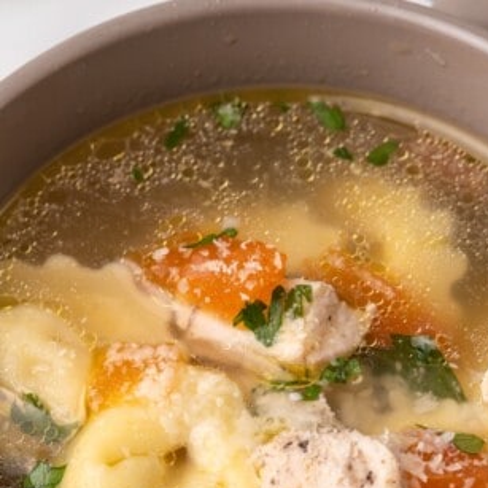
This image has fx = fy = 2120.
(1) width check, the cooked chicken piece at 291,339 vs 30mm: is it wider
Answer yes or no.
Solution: no
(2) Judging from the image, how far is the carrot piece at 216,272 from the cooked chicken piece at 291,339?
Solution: about 18mm
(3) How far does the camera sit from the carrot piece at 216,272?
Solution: about 336mm
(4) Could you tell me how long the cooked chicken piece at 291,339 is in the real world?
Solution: about 29mm
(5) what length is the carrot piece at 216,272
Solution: about 23mm
